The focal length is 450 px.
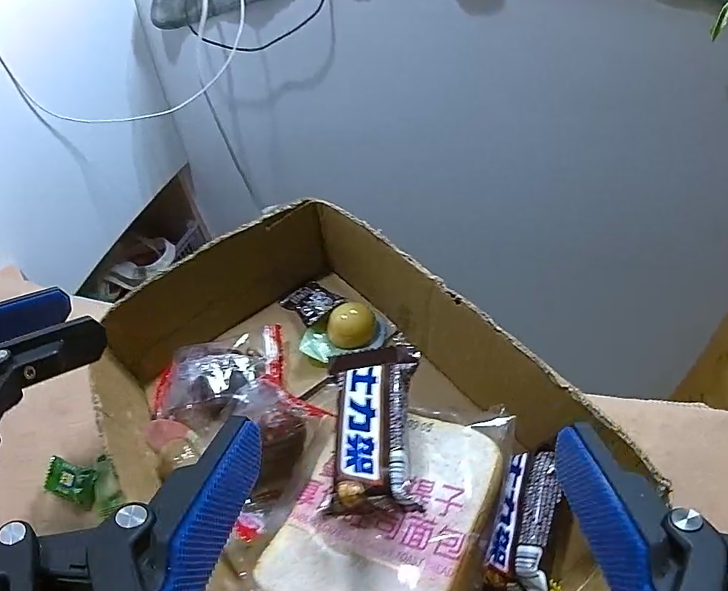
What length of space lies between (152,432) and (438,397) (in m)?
0.157

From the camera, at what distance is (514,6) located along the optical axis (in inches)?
16.01

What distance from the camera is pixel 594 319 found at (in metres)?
0.698

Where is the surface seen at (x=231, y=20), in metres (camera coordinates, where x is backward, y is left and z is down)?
(-0.516, 0.187, -0.371)

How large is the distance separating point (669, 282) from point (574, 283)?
0.158 m

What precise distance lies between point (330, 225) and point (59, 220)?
460 mm

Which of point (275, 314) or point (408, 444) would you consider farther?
point (275, 314)

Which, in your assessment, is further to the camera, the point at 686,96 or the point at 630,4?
the point at 686,96

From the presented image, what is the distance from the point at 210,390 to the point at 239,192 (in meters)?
0.595

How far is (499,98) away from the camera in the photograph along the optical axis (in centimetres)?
49.7

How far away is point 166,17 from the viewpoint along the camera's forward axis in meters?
0.517

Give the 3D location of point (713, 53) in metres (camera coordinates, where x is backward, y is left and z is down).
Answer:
(-0.341, -0.383, -0.279)

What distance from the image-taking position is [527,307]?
2.394 feet

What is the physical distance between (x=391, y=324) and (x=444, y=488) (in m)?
0.124

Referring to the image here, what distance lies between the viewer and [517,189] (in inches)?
22.80

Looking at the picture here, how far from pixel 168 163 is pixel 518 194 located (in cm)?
56.4

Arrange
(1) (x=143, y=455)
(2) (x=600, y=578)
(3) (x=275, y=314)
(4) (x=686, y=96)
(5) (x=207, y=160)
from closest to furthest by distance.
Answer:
(2) (x=600, y=578) → (1) (x=143, y=455) → (3) (x=275, y=314) → (4) (x=686, y=96) → (5) (x=207, y=160)

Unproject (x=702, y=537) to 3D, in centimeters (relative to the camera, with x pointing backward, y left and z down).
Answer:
(-5.8, -6.2, 4.5)

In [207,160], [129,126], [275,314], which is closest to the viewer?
[275,314]

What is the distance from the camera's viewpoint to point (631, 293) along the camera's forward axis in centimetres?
63.3

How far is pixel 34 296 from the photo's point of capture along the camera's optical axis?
17.6 centimetres

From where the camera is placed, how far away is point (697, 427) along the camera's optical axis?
0.200 m

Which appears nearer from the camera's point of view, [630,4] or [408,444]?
[408,444]
